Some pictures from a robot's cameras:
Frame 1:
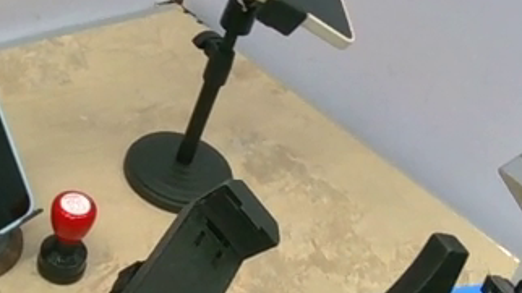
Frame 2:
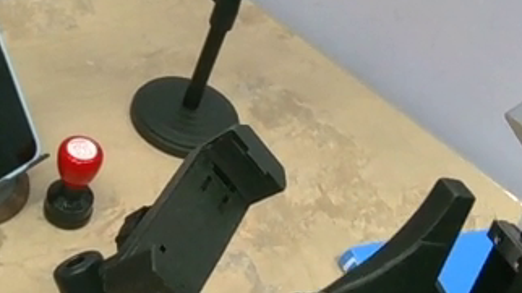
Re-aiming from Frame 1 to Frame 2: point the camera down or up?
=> down
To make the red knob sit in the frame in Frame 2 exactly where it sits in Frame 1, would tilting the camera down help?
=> no
